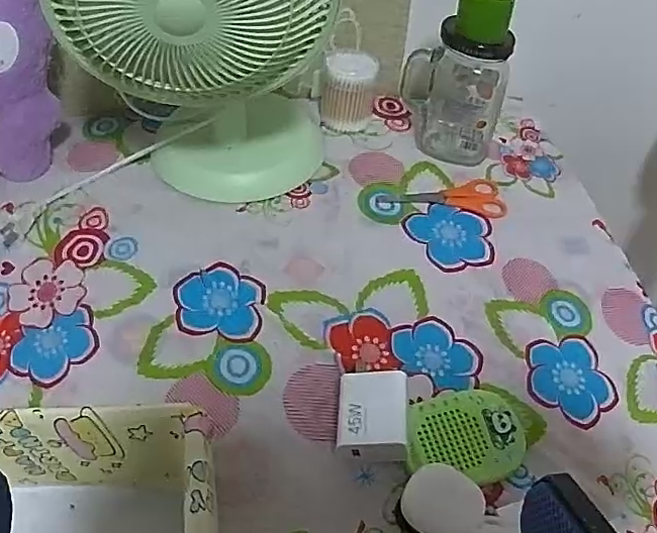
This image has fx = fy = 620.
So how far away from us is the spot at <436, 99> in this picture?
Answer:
The spot at <436, 99> sits about 0.593 m away.
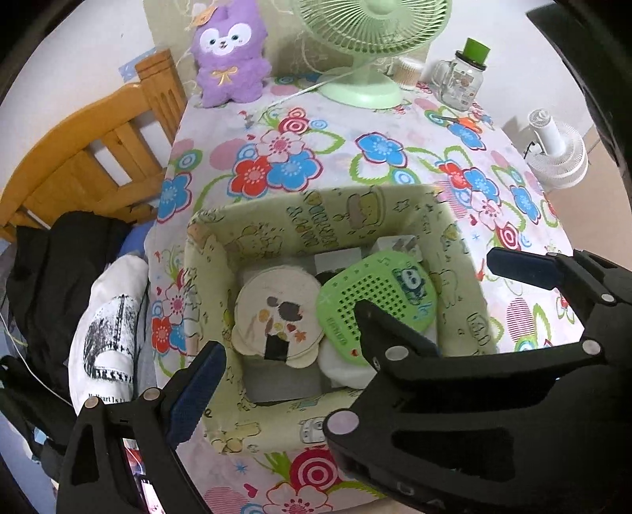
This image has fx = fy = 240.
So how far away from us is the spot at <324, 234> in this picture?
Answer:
The spot at <324, 234> sits about 0.204 m away.
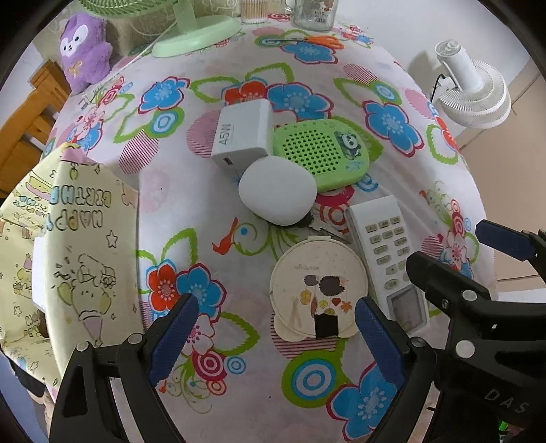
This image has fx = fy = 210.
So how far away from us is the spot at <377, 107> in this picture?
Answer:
The spot at <377, 107> sits about 0.194 m away.
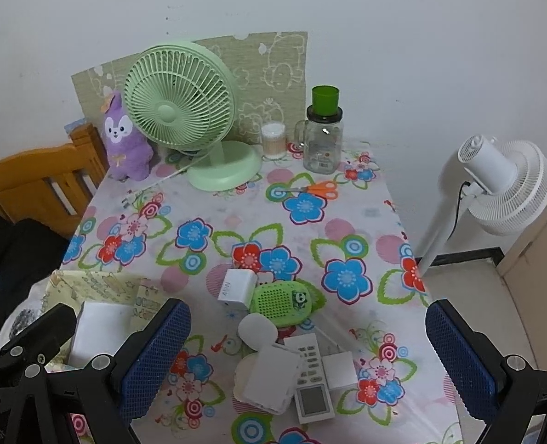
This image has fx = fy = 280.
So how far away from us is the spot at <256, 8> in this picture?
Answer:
The spot at <256, 8> sits about 0.461 m away.
